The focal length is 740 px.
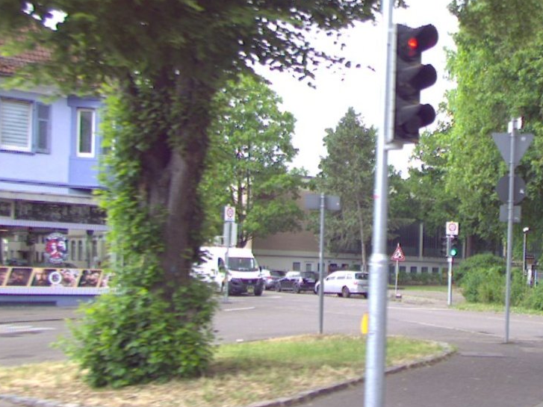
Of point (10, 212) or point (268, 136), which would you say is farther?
point (268, 136)

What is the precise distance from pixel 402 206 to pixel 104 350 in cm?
6056

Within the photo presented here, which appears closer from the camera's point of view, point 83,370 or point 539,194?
point 83,370

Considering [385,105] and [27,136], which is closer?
[385,105]

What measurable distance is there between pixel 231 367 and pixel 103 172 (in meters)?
2.67

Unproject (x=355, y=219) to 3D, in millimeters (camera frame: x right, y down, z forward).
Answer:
(6142, 1114, 53441)

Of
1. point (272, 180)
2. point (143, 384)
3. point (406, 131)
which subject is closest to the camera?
point (406, 131)

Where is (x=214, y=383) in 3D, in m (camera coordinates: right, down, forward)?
(-0.60, 1.87, 7.98)

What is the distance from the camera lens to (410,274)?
6756cm

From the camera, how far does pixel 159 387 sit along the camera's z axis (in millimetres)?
7935

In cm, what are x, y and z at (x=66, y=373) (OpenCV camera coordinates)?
(-240, 195, 901)

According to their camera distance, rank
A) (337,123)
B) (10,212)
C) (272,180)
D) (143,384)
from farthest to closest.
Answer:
(272,180)
(337,123)
(10,212)
(143,384)

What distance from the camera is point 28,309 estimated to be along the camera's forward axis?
76.7ft

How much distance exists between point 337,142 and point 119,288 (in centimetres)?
4830

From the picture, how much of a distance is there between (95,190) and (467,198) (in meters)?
32.6

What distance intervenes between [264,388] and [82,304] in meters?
2.48

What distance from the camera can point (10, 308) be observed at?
24.2 m

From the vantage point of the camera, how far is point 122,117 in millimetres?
8674

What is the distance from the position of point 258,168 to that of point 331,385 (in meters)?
54.6

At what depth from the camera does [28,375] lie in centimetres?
908

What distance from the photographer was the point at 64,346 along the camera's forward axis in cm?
837

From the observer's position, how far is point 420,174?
7281cm

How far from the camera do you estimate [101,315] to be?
8.38 metres
